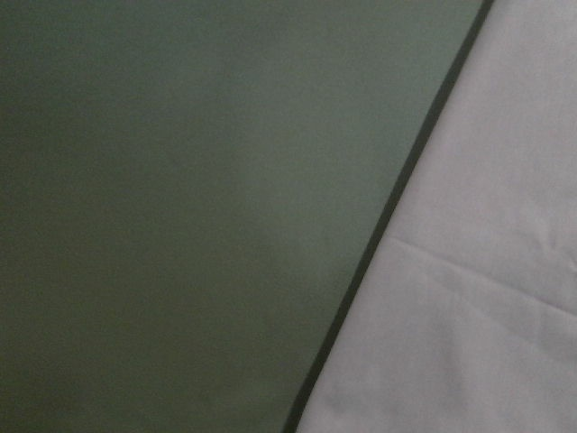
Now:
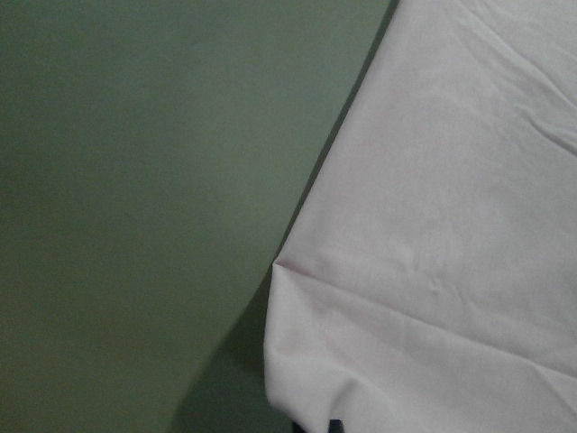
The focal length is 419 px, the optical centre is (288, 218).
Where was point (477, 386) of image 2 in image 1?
out of view
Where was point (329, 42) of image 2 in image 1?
out of view
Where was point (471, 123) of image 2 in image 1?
out of view
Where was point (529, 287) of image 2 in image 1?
out of view
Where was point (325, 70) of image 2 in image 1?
out of view
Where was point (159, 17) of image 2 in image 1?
out of view
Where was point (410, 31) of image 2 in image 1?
out of view
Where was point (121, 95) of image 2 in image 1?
out of view
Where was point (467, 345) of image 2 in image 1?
out of view
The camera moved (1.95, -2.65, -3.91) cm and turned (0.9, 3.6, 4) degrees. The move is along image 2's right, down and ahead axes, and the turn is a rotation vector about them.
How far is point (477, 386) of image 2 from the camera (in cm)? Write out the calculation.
Same point in image 1: out of view, so can't triangulate
Depth by eye ≈ 20.4 cm
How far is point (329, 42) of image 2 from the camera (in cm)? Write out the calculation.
Same point in image 1: out of view, so can't triangulate
Depth by eye ≈ 22.6 cm
